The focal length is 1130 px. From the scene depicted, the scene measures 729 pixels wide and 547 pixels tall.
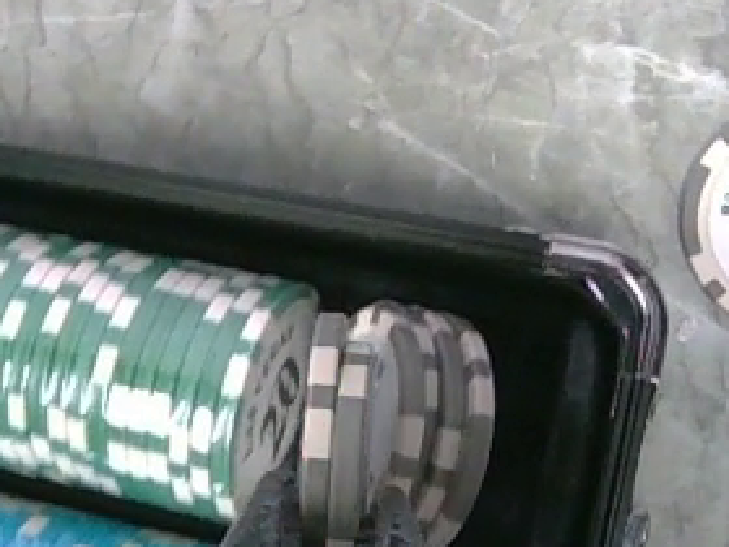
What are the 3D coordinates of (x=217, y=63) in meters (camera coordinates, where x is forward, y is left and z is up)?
(0.220, 0.028, 0.040)

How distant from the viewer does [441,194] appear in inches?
8.17

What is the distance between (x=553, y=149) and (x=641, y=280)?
1.84 inches

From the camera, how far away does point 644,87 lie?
0.662 feet

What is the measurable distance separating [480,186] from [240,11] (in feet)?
0.189

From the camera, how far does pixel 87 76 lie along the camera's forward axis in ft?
0.740

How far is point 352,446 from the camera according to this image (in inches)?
5.10

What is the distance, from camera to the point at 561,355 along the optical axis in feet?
0.537

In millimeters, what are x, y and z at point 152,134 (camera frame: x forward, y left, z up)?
(221, 41, 26)

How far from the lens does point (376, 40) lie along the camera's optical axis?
214 mm

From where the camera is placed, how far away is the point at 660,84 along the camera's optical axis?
201 mm

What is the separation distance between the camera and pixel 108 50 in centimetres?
22.5

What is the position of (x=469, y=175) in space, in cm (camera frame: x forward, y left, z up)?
(20.7, -1.9, 1.7)

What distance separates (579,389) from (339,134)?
0.249ft

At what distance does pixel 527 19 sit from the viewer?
0.682ft
